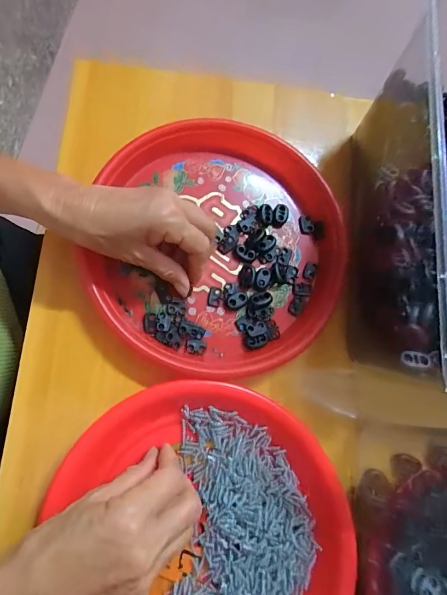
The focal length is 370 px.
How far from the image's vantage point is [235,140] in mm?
364

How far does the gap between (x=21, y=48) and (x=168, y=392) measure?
1.075m

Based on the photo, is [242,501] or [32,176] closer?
[32,176]

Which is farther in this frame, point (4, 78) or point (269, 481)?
point (4, 78)

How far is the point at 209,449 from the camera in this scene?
1.050 ft

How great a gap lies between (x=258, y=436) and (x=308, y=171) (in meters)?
0.252

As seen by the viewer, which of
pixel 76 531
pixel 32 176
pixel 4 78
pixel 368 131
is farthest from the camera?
pixel 4 78

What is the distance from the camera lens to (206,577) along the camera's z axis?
305mm

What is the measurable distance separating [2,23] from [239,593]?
130.7 centimetres

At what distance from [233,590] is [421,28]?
1.525ft

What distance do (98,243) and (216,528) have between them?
0.788ft

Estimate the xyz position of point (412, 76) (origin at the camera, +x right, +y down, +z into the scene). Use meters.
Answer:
(0.173, -0.207, 0.345)

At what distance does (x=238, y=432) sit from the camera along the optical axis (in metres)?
0.324

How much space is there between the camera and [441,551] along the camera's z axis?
317 millimetres

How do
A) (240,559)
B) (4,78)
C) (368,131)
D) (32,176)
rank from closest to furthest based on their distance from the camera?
1. (32,176)
2. (240,559)
3. (368,131)
4. (4,78)

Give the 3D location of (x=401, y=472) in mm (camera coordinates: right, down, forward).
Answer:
(145, 144, 345)

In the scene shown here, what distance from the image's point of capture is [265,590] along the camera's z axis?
1.007 ft

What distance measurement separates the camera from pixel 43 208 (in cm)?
25.6

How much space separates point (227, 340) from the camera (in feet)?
1.117

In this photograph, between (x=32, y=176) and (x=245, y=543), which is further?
(x=245, y=543)

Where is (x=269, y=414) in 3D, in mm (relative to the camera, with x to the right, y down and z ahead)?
(34, 93, 317)

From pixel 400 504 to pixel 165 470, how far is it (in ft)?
0.652

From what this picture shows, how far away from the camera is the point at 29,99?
0.850 meters
